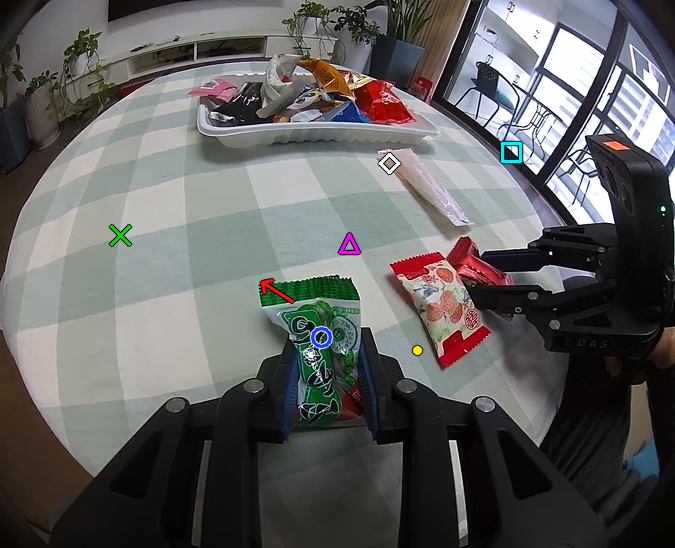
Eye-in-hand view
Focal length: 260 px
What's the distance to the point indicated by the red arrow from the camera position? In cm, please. 14.5
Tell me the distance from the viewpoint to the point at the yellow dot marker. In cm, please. 14.0
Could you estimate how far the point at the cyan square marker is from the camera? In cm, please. 172.2
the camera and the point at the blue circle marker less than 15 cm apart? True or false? True
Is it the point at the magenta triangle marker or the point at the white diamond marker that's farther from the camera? point at the white diamond marker
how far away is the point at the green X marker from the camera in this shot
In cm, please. 14.0
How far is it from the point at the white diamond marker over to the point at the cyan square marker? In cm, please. 235.6
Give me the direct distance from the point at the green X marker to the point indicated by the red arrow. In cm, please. 11.5
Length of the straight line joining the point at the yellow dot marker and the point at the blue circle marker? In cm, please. 6.5
